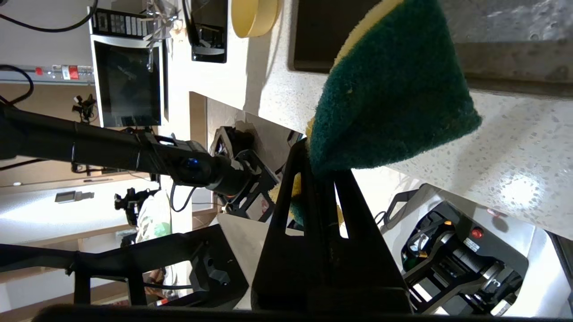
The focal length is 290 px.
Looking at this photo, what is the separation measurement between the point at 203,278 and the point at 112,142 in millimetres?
303

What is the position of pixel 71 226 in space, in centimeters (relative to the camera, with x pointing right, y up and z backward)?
(-246.7, -74.0, -326.8)

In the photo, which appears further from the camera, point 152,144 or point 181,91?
point 181,91

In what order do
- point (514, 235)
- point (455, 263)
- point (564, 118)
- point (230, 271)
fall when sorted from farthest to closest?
point (455, 263) > point (514, 235) > point (230, 271) > point (564, 118)

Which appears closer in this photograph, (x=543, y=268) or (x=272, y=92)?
(x=272, y=92)

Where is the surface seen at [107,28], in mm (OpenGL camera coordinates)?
(-715, 536, -1138)

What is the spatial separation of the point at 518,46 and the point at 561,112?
25.0 centimetres

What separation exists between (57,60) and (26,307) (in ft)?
11.038

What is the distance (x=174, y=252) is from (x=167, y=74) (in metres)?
1.229

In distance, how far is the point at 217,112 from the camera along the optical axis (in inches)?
132.60

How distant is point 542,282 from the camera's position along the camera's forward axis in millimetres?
728

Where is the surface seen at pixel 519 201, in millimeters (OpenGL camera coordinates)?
(193, -33, -235)

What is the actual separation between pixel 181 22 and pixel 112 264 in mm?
984

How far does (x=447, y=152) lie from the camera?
28.0cm

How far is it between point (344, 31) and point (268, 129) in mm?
1815

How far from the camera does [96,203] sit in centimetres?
331.5

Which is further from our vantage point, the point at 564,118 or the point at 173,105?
the point at 173,105

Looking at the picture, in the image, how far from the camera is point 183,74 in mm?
1131

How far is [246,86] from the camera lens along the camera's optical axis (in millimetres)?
667

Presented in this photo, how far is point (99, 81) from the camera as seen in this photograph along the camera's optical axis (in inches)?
48.01

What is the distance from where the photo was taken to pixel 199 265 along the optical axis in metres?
0.316

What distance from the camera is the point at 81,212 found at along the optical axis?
3.272 meters

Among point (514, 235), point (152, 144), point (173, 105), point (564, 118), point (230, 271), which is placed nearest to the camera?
point (564, 118)
